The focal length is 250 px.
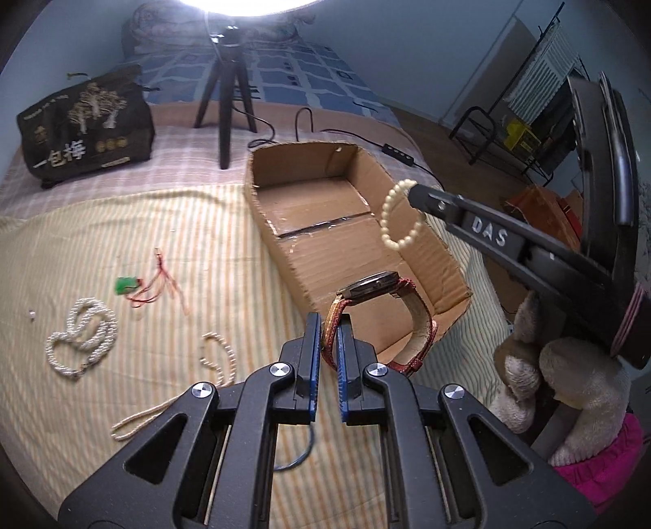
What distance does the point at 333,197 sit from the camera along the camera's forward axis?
33.7 cm

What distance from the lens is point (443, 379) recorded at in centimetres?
24.7

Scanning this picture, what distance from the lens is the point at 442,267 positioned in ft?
0.908

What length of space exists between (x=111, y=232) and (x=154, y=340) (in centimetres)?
14.3

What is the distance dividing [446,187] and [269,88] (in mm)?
1036

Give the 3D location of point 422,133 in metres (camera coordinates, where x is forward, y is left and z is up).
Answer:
(1.520, -0.682, 0.863)

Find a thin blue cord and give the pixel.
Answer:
(304,454)

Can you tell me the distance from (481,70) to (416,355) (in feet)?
7.539

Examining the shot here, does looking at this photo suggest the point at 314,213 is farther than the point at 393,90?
No

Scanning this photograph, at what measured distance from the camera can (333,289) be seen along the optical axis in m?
0.264

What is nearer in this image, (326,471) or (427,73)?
(326,471)

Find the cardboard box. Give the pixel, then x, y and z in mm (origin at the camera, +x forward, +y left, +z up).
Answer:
(441, 248), at (274, -136, 10)

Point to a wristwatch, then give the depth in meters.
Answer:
(380,315), 0.263 meters

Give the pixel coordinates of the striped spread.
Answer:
(101, 252)

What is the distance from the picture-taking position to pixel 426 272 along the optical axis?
0.968 feet

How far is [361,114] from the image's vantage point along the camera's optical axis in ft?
1.897

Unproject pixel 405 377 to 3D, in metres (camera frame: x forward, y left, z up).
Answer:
(0.073, -0.026, -0.040)

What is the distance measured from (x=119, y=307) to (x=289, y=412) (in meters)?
0.225

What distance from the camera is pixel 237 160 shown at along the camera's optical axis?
338 mm

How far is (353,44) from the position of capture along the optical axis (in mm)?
1163
